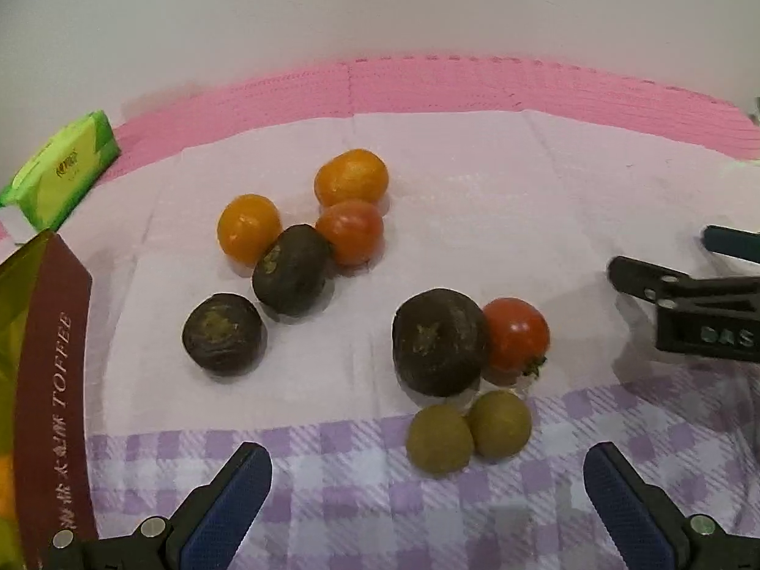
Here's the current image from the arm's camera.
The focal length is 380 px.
(1) Please state which is smaller in reality, the green fruit near [499, 419] or the large dark fruit near [438, 328].
Solution: the green fruit
(2) Moving the orange fruit near [357, 173] horizontally to reach the red tomato near [516, 328]: right or left?
Solution: right
(3) camera fixed. does the green fruit near [499, 419] move left or right to get centred horizontally?
Solution: left
(4) Answer up or down. In the frame, which way is the orange fruit near [357, 173] from the green fruit near [499, 419]?
Solution: up
